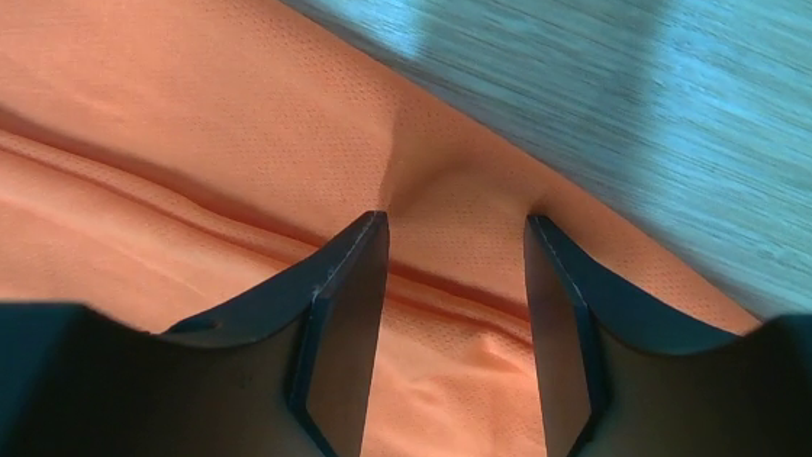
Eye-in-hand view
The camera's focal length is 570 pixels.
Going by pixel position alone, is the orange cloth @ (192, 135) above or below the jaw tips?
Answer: above
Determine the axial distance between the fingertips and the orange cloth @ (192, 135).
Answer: 2.1 cm
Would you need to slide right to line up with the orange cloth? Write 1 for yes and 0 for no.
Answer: 0
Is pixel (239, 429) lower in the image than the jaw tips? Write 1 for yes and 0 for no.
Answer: 1
